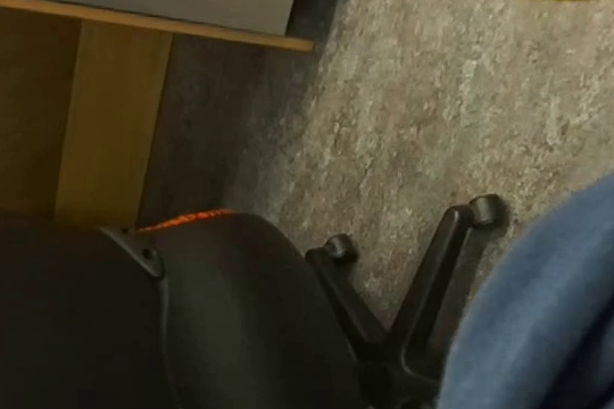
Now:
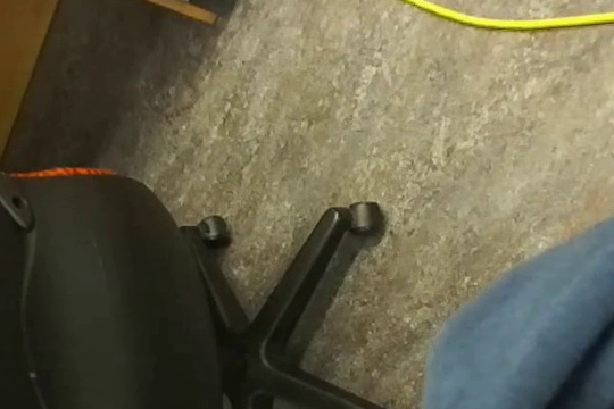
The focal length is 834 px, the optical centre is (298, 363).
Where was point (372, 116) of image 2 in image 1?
[479, 109]
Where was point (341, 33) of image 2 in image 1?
[436, 33]
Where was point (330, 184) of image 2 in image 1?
[447, 184]
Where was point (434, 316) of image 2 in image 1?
hidden
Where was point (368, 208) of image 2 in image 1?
[489, 201]
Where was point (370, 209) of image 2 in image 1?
[490, 202]
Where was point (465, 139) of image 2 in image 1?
[578, 114]
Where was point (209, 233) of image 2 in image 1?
[336, 251]
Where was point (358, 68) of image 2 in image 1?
[458, 65]
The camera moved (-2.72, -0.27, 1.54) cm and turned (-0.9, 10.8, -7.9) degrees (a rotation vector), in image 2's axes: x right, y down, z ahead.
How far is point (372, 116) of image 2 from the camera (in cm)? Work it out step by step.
Match in image 1: (479, 109)
Lens distortion: small
With the camera's turn undone = (479, 109) rotated by (0.9, -10.8, 7.9) degrees = (353, 118)
Disparity in x = 353 - 372 = -19 px
Pixels from centre = 353 - 298 = 55 px
Depth = (focal length * move right - pixels from centre * move ahead) / disparity = (834 * (-2.72) - 55 * 1.54) / (-19) = (-2268.48 - 84.7) / (-19) = -2353.18 / (-19) = 123.9 cm
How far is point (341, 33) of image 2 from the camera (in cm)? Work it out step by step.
Match in image 1: (436, 33)
Lens distortion: small
With the camera's turn undone = (436, 33) rotated by (0.9, -10.8, 7.9) degrees = (323, 35)
Disparity in x = 323 - 341 = -18 px
Pixels from centre = 323 - 298 = 25 px
Depth = (focal length * move right - pixels from centre * move ahead) / disparity = (834 * (-2.72) - 25 * 1.54) / (-18) = (-2268.48 - 38.5) / (-18) = -2306.98 / (-18) = 128.2 cm
